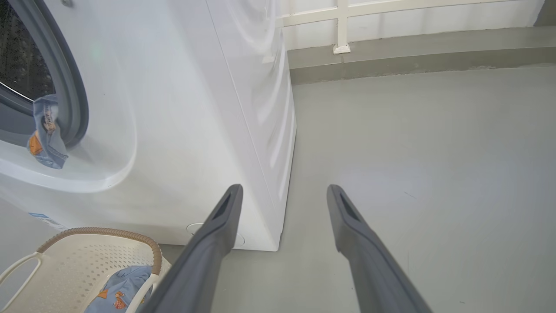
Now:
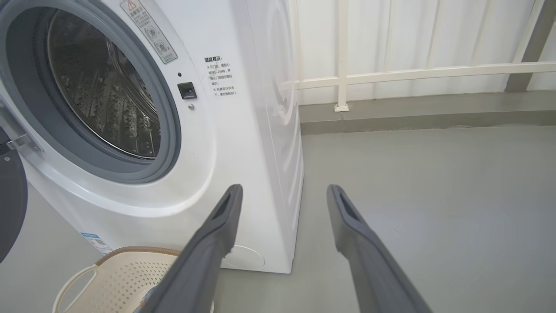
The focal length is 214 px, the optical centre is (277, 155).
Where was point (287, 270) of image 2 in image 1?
[274, 248]
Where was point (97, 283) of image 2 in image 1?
[45, 272]
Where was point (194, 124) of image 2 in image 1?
[86, 41]
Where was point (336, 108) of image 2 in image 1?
[335, 50]
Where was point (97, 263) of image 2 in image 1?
[39, 250]
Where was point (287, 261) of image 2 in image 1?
[272, 238]
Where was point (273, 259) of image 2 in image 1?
[253, 237]
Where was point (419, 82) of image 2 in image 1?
[436, 14]
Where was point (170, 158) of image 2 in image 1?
[77, 107]
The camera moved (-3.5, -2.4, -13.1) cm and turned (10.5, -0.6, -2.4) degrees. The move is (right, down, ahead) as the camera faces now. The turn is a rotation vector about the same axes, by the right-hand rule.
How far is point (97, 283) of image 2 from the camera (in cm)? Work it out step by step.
Same point in image 1: (45, 272)
Lens distortion: too large to triangulate
Depth by eye ≈ 45.9 cm
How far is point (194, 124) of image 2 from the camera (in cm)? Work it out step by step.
Same point in image 1: (86, 41)
Lens distortion: too large to triangulate
Depth by eye ≈ 32.5 cm
